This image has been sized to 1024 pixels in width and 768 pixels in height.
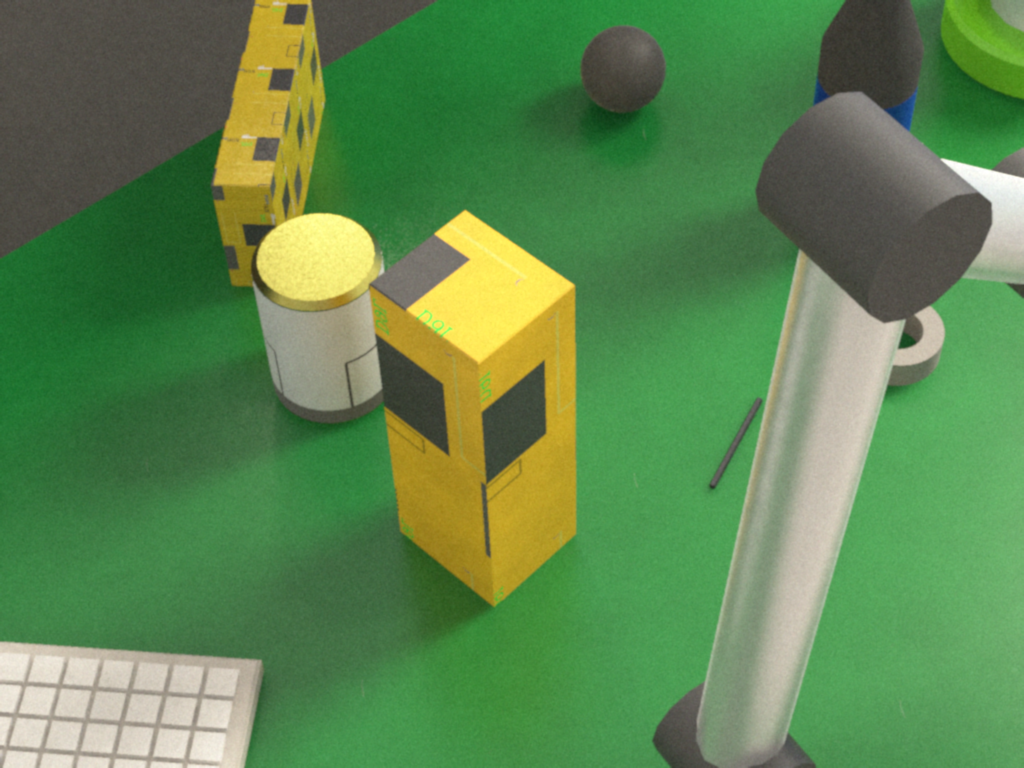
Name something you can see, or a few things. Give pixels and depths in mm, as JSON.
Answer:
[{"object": "can", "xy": [320, 315], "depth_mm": 1058}]

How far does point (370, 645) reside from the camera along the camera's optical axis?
1043 mm

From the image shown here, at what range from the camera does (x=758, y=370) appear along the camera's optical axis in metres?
1.155

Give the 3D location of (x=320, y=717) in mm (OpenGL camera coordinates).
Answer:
(-102, -177, -1016)

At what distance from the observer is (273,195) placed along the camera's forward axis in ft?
3.769

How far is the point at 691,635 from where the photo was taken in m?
1.041

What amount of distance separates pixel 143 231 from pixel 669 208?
0.341m

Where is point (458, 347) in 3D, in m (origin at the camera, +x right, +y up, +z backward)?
(-0.025, 0.017, -0.897)

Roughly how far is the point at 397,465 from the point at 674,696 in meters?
0.193

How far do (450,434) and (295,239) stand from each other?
0.614 feet

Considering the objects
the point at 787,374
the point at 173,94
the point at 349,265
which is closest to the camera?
the point at 787,374

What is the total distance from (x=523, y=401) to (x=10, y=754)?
0.324 m

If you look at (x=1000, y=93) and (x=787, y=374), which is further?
(x=1000, y=93)

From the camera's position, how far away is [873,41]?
109.8 centimetres

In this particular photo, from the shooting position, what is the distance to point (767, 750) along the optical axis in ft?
2.761

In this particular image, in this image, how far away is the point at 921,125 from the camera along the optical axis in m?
1.283

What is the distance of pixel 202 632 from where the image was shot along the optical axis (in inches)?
41.38

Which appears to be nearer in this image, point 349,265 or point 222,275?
point 349,265
